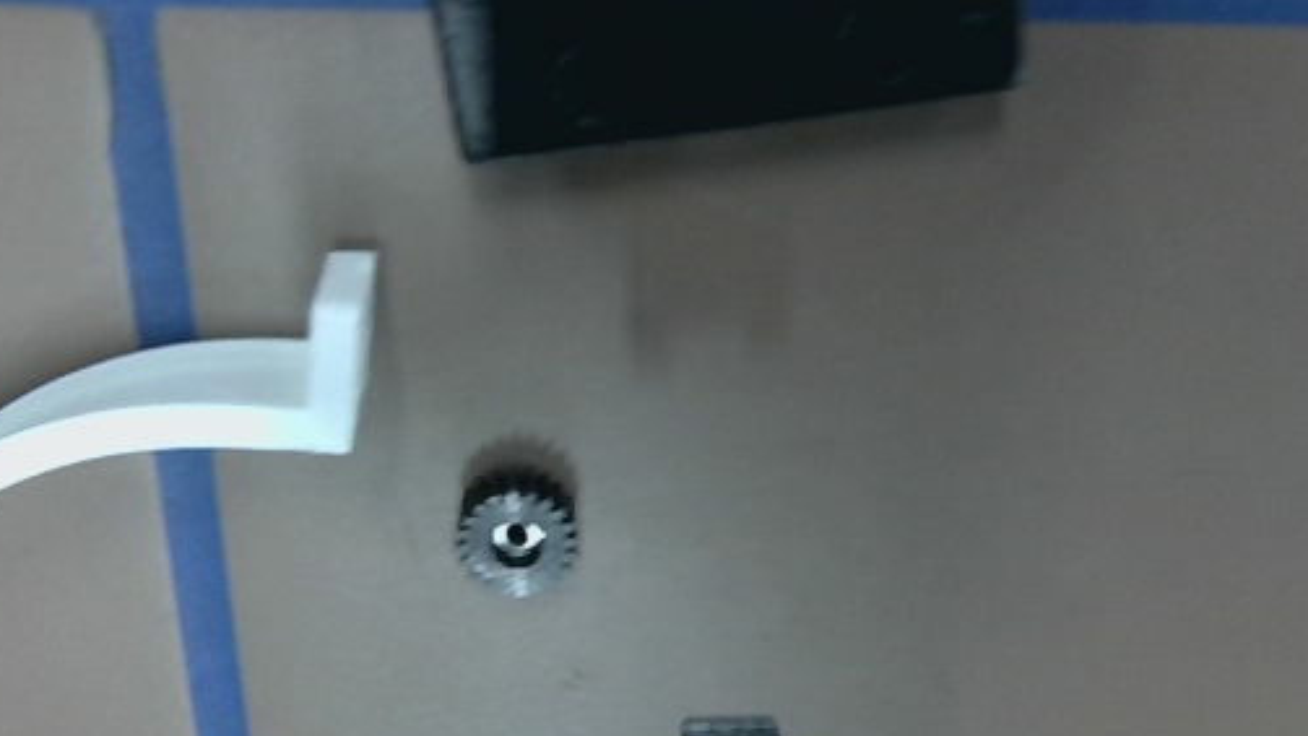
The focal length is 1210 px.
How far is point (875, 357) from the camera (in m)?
0.203
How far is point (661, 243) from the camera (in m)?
0.193
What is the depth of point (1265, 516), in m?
0.220
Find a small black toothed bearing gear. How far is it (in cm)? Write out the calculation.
Position in the image: (518, 537)
Edge pixels: (456, 533), (575, 533)
Size in pixels = 575 − 456 = 119 px
Real size ≈ 2.0 cm
Depth = focal length × real size / size in pixels = 1210 × 2.0 / 119 = 20.3 cm
